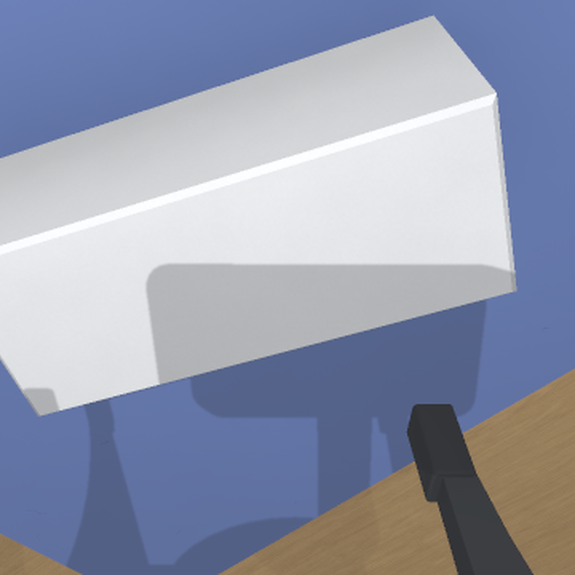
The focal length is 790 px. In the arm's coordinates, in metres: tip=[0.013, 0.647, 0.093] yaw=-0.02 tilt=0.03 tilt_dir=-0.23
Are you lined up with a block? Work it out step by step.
Block: pixel (240, 221)
Where the gripper would land: (183, 271)
Offset right in the picture ≈ 0.014 m
Offset up in the picture ≈ 0.014 m
Picture right, in the arm's axes = (cos(yaw), sin(yaw)) = (cos(-0.02), sin(-0.02)) = (1.000, -0.020)
Picture up, in the arm's axes = (-sin(yaw), cos(yaw)) = (0.020, 1.000)
Move = offset right · picture right + offset up · picture up = 0.014 · (1.000, -0.020) + 0.014 · (0.020, 1.000) = (0.014, 0.014) m
Target = tip + move = (0.013, 0.647) + (0.014, 0.014) = (0.027, 0.661) m
Length of the move = √(0.014² + 0.014²) = 0.01980 m
Lined up (within 0.02 m)? 0.01980 < 0.02, so yes
